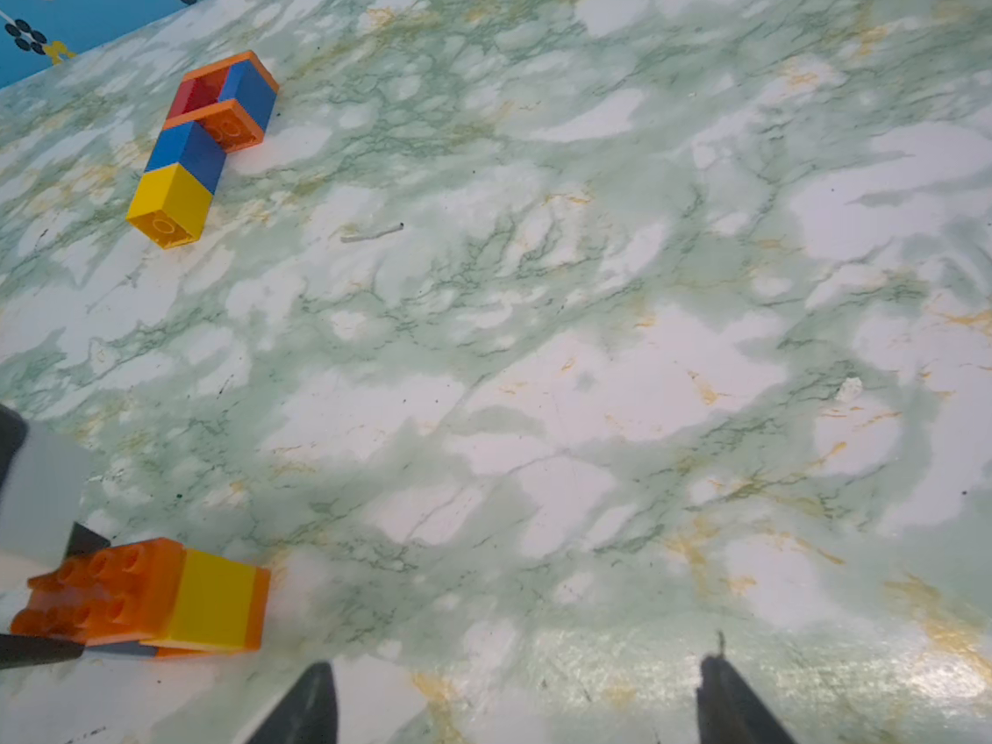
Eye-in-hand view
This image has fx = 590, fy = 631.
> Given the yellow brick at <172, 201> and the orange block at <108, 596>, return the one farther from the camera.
yellow brick
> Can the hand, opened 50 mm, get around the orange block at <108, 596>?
Yes
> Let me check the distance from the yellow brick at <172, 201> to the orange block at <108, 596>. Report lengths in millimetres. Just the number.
259
